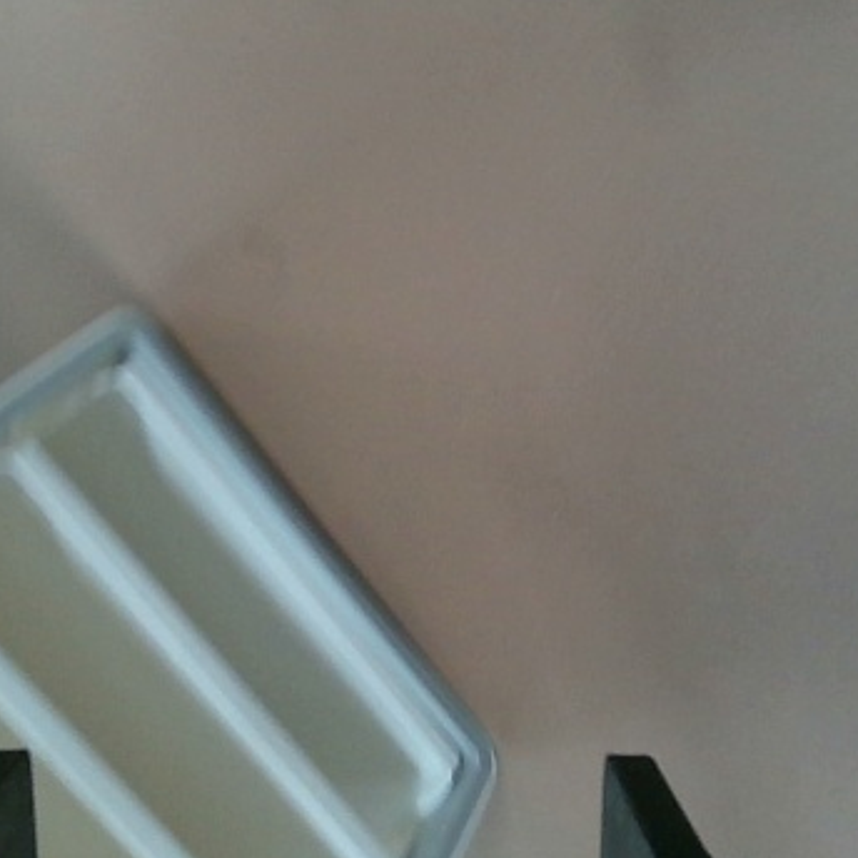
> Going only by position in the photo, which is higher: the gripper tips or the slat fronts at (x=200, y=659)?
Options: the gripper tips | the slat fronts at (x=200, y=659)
the slat fronts at (x=200, y=659)
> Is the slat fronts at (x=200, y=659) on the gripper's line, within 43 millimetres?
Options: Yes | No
No
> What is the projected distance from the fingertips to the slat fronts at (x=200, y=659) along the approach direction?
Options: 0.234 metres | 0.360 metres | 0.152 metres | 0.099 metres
0.234 metres
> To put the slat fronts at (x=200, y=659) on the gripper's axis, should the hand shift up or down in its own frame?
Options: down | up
down
